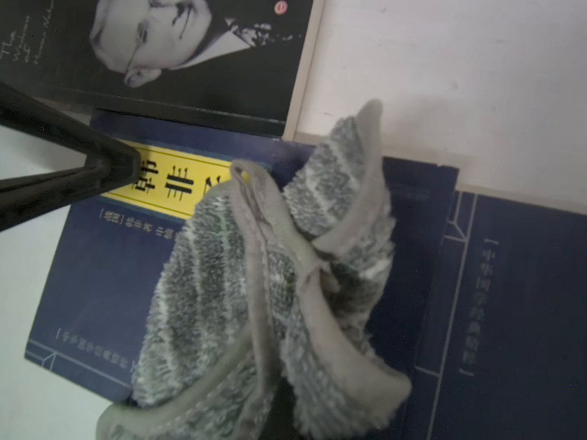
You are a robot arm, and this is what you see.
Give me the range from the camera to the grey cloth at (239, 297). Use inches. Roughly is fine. 4 in
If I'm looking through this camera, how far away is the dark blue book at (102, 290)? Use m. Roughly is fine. 0.13 m
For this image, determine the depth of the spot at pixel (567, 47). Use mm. 100 mm
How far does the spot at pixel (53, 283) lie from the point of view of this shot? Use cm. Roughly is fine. 14 cm
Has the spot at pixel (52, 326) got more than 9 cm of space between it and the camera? yes
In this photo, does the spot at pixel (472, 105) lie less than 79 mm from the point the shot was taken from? no
